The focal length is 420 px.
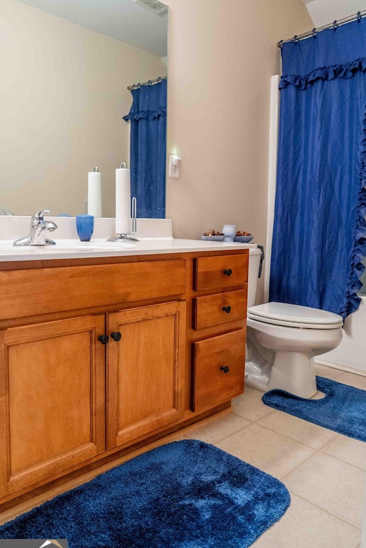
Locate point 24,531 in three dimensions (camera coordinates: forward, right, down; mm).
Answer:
(1147, -426, 693)

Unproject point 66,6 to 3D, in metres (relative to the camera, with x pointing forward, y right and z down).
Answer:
(1.67, -0.48, -1.09)

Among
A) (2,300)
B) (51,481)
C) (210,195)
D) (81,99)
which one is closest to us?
(2,300)

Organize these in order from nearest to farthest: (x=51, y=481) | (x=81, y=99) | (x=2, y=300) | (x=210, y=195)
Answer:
(x=2, y=300) → (x=51, y=481) → (x=81, y=99) → (x=210, y=195)

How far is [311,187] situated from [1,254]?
1.97 metres

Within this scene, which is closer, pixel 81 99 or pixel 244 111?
pixel 81 99

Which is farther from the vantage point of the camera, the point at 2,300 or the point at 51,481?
the point at 51,481

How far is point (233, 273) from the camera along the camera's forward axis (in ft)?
5.91

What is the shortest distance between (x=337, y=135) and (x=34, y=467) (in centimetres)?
224

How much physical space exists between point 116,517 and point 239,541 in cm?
35

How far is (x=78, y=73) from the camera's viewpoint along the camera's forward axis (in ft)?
5.67

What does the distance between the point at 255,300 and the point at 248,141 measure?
3.25ft

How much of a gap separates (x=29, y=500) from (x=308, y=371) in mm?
1373

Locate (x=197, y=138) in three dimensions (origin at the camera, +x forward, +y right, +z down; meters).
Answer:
(2.25, 0.08, -0.74)

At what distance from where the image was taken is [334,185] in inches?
96.1

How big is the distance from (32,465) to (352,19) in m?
2.63

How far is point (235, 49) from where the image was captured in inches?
94.4

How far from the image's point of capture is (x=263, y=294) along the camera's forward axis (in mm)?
2821

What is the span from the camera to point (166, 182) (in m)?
2.14

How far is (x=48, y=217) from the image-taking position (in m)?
1.67

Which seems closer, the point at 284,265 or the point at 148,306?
the point at 148,306

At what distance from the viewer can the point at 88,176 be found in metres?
1.80

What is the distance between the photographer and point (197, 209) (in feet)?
7.57
